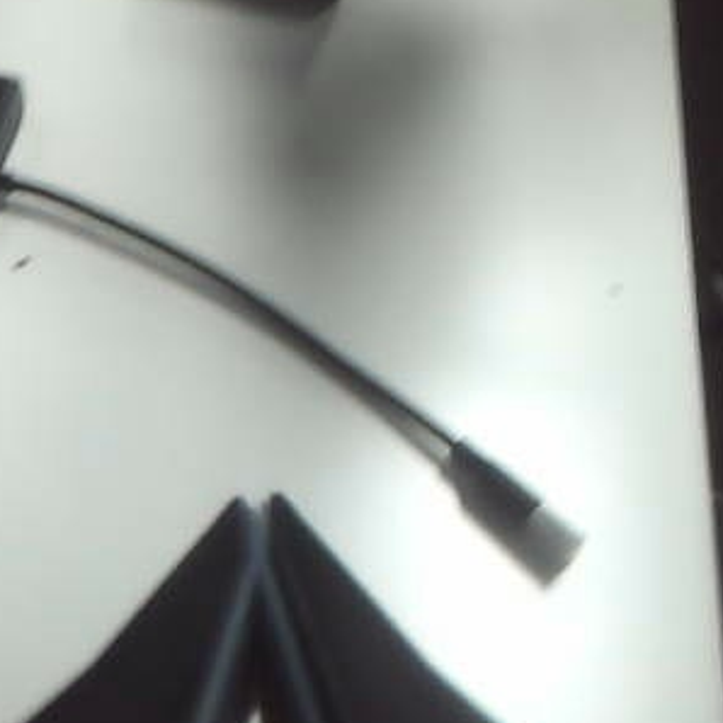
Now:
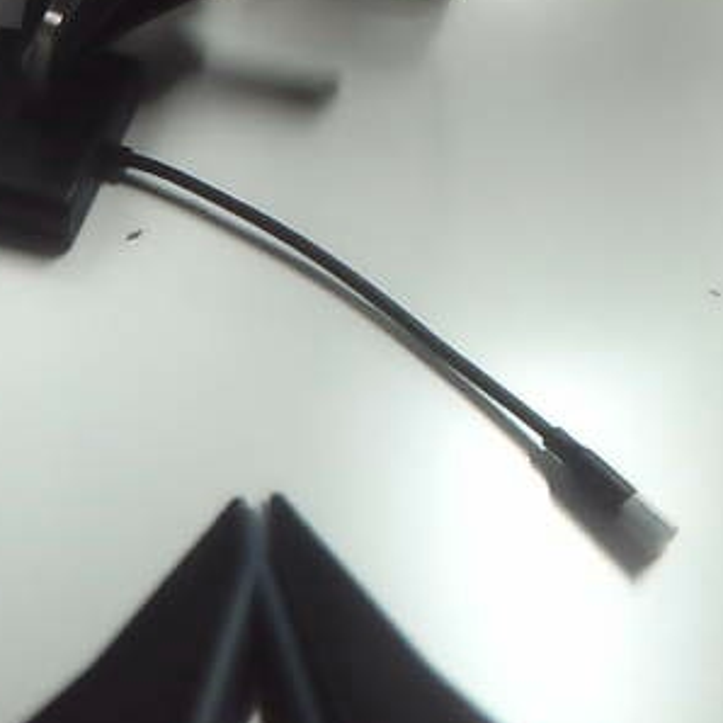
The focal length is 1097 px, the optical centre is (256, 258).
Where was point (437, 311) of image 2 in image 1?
[338, 326]
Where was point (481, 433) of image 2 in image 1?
[386, 450]
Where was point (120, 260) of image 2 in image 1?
[7, 291]
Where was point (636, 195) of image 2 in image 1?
[533, 192]
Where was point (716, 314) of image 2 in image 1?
[617, 310]
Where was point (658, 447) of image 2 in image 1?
[564, 452]
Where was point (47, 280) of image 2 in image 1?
out of view
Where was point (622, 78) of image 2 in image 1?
[515, 73]
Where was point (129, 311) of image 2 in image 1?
[18, 346]
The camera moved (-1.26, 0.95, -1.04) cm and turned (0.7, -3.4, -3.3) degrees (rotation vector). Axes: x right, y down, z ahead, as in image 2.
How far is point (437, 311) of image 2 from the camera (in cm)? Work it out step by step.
Match in image 1: (338, 326)
Lens distortion: small
Corrected for the turn = (338, 326) rotated by (-0.7, 3.4, 3.3) degrees = (399, 346)
Parallax in x = 399 - 437 = -38 px
Pixels from centre = 399 - 256 = 143 px
Depth = (focal length · move right - pixels from centre · move ahead) / parallax = (1097 · (-1.26) - 143 · (-1.04)) / (-38) = (-1382.22 - (-148.72)) / (-38) = -1233.5 / (-38) = 32.5 cm
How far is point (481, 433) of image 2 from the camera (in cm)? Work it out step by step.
Match in image 1: (386, 450)
Lens distortion: small
Corrected for the turn = (386, 450) rotated by (-0.7, 3.4, 3.3) degrees = (441, 475)
Parallax in y = 475 - 433 = 42 px
Pixels from centre = 475 - 258 = 217 px
Depth = (focal length · move down - pixels from centre · move ahead) / parallax = (1097 · 0.95 - 217 · (-1.04)) / 42 = (1042.15 - (-225.68)) / 42 = 1267.83 / 42 = 30.2 cm
